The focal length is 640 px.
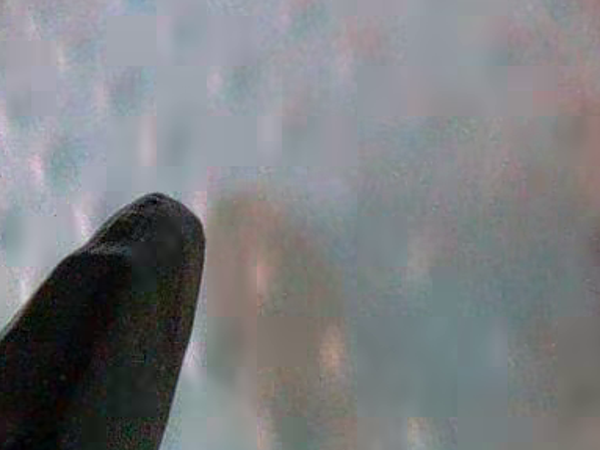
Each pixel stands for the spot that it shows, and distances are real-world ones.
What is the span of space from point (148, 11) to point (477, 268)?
0.293ft

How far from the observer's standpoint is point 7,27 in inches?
6.06

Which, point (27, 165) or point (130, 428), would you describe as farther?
point (27, 165)

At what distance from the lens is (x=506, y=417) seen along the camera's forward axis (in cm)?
10.2

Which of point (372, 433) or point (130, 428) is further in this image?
point (372, 433)

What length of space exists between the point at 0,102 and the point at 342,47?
0.258ft

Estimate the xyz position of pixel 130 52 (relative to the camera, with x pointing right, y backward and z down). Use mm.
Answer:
(-36, -137, -37)

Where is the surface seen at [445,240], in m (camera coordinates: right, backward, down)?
(0.026, -0.109, 0.003)

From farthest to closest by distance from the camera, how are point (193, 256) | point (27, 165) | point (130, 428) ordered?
point (27, 165)
point (193, 256)
point (130, 428)

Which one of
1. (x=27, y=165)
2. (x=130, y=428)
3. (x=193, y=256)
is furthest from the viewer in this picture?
(x=27, y=165)

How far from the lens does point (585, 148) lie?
4.32 inches

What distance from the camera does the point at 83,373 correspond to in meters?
0.065

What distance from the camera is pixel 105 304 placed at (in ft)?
0.235

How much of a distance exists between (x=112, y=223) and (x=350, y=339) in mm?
44

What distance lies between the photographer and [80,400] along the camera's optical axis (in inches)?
2.51

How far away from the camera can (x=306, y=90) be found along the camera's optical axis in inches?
4.78

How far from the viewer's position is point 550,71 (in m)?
0.113

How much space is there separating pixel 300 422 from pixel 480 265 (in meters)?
0.041

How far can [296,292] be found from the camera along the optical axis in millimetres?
115

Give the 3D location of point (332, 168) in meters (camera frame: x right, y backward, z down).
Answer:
(0.006, -0.117, -0.010)

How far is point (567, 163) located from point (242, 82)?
6.4cm

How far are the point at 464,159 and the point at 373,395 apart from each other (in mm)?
44
